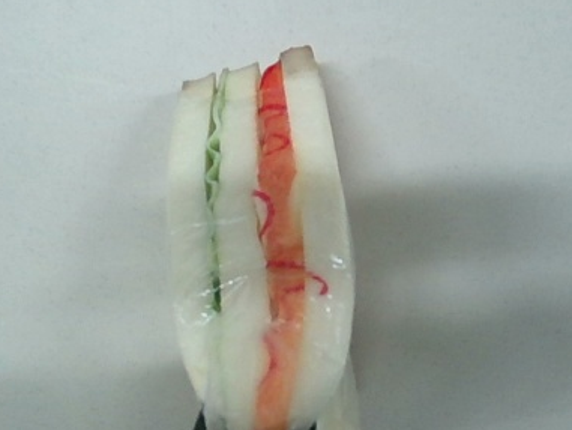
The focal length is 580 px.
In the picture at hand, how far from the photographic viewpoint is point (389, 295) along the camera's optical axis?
22.9 cm

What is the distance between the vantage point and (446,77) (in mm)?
214

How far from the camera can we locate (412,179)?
0.221 meters

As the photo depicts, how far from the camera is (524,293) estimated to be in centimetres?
22.9

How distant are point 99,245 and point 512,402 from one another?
0.179m

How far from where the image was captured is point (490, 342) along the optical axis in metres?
0.232

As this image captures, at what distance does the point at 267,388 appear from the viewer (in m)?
0.127

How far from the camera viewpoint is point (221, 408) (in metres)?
0.127

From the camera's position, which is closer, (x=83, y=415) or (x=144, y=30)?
(x=144, y=30)

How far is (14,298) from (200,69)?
115 millimetres

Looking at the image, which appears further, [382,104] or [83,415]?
[83,415]

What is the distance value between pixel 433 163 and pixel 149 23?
0.380 ft

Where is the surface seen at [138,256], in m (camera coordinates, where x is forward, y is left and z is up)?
(0.227, 0.057, -0.016)

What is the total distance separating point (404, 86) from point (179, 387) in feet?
0.486

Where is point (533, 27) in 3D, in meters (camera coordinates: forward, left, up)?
(0.211, -0.091, 0.068)

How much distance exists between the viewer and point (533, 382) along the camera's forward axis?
9.27 inches

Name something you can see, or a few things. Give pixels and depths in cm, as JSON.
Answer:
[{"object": "tray", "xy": [545, 87], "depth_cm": 21.5}]
